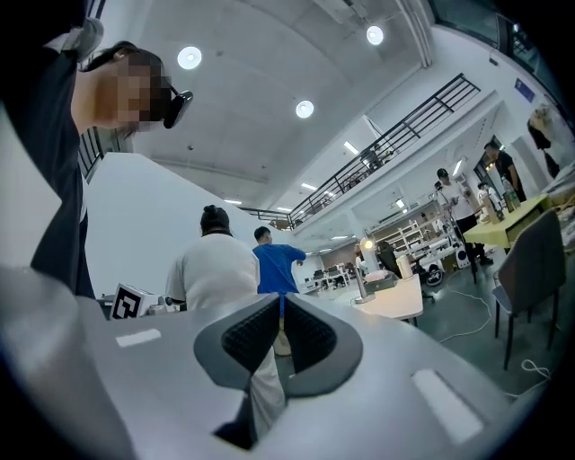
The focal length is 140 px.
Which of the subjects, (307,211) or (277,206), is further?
(277,206)

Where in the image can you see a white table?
(402, 304)

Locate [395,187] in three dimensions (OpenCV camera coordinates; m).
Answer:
(3.029, -1.101, 2.964)

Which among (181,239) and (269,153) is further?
(269,153)

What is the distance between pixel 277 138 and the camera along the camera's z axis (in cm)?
486.5

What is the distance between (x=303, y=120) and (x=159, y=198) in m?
5.083

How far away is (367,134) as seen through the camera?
450.9cm

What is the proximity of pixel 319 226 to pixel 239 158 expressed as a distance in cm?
440.1

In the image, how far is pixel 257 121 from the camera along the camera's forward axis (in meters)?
4.093

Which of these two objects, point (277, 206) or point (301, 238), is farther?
point (277, 206)

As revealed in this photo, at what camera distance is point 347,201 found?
11.783ft

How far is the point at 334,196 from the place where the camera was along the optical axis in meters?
4.562

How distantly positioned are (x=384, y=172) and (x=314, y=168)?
3.820 meters

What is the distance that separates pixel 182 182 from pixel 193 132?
342.7 cm

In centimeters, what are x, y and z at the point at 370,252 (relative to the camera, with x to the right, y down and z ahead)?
(217.6, 61.2, 301.4)

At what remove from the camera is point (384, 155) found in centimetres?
300.6

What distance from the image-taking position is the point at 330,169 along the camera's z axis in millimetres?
6301

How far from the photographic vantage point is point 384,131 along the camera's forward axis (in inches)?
110.72
